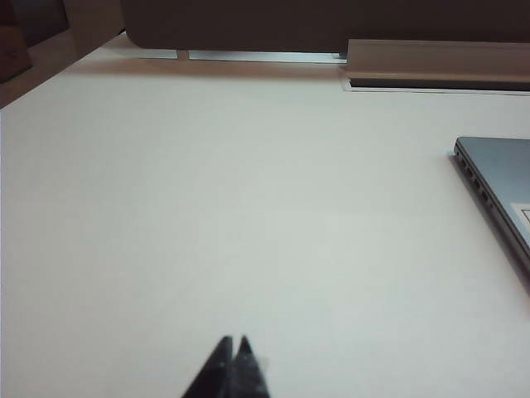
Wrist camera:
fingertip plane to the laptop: 29.5 cm
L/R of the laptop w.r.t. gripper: right
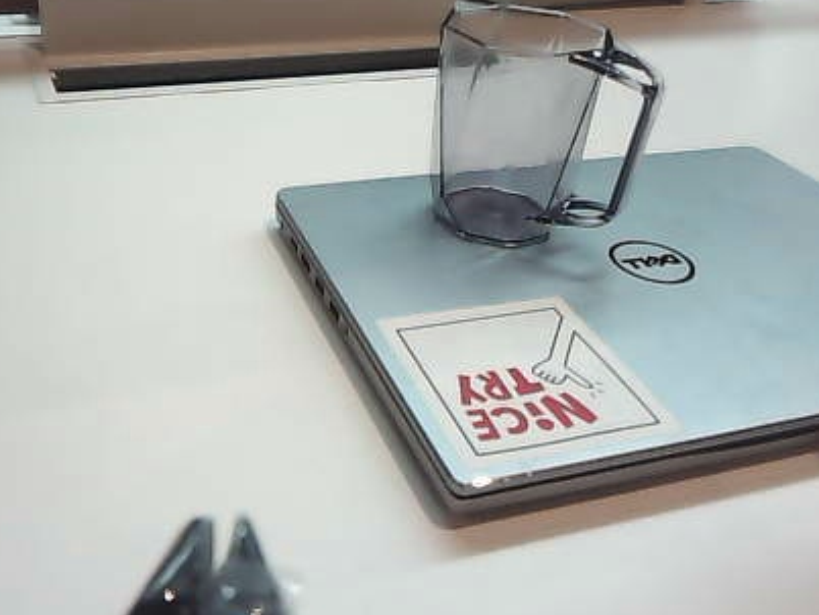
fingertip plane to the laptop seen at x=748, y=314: 27.9 cm
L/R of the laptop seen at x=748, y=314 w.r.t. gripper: right
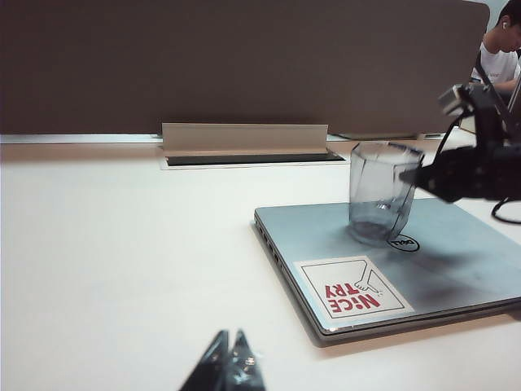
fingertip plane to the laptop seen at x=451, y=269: 26.5 cm
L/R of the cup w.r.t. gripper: right
